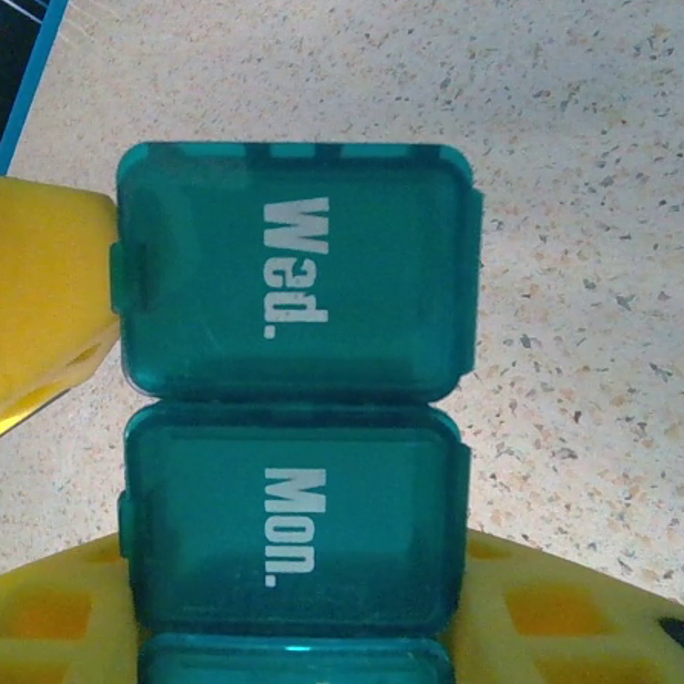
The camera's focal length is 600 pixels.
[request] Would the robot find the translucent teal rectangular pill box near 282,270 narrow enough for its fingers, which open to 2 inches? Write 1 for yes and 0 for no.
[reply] 1
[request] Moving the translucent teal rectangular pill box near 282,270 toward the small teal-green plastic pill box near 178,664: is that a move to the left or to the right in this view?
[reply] Left.
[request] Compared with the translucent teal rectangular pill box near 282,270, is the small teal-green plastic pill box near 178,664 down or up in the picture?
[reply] Down.
